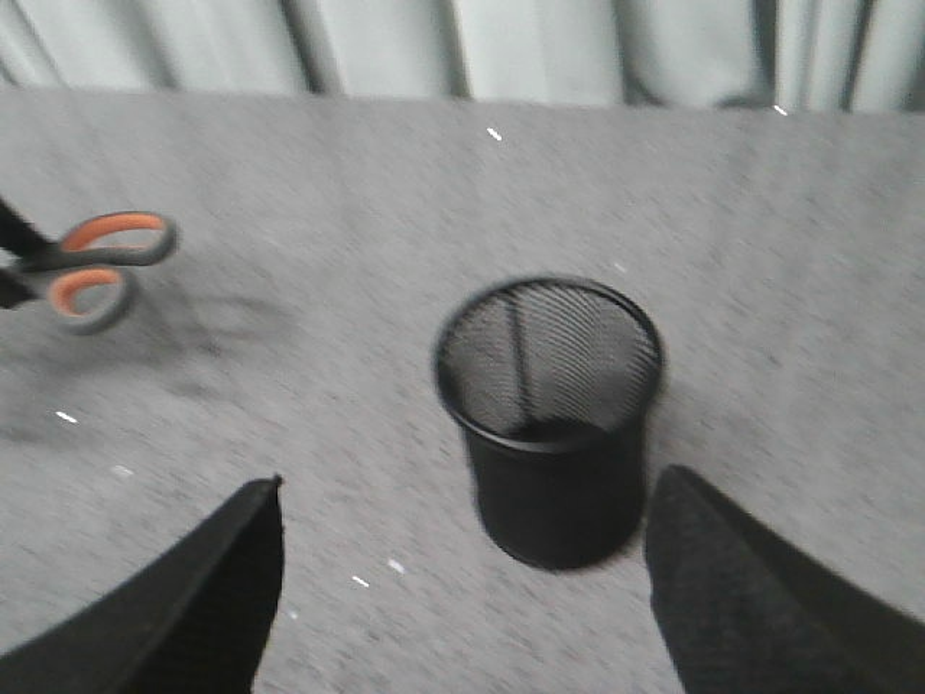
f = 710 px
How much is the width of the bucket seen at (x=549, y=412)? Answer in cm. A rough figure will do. Looks like 8 cm.
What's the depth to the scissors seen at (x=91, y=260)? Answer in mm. It's 371 mm away.
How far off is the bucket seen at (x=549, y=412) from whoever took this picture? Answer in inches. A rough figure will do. Roughly 14 in.
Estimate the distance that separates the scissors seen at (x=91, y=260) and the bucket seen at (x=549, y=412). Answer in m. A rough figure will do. It comes to 0.25 m.
